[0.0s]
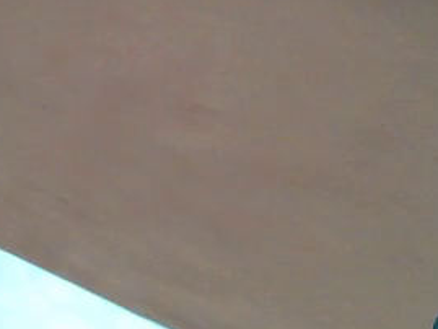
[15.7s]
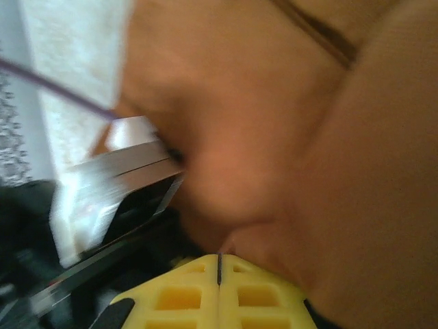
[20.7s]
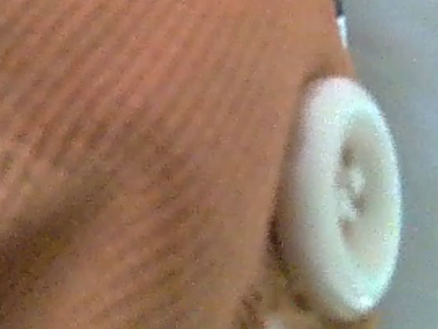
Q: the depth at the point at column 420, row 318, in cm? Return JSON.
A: {"estimate_cm": 11.8}
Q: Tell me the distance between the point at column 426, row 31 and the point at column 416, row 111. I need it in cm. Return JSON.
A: {"estimate_cm": 1.3}
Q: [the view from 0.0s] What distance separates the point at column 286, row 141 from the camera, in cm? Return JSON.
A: {"estimate_cm": 20.2}
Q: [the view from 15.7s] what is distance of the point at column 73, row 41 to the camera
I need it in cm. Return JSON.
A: {"estimate_cm": 30.6}
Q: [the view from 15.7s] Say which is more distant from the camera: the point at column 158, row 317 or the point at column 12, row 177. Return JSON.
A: {"estimate": "point at column 12, row 177"}
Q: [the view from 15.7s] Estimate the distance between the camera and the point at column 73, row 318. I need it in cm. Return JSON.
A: {"estimate_cm": 12.5}
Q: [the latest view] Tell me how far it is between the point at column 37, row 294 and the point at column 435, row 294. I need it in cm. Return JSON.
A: {"estimate_cm": 8.1}
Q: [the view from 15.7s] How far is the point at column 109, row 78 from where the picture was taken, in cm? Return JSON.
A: {"estimate_cm": 25.9}
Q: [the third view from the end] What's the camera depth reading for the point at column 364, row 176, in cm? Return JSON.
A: {"estimate_cm": 19.9}
